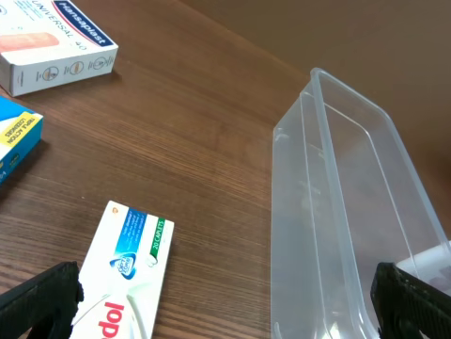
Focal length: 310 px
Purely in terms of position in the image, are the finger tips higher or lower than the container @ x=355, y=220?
Lower.

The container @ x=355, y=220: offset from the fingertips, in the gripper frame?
Right 15.0 cm, then down 13.9 cm, then forward 22.6 cm.

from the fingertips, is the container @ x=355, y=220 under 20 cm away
No.

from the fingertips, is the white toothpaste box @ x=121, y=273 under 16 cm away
Yes.

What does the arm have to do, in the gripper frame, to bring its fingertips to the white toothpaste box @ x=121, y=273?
Left 6.6 cm, then down 7.0 cm, then forward 7.2 cm.

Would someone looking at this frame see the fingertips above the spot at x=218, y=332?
Yes.

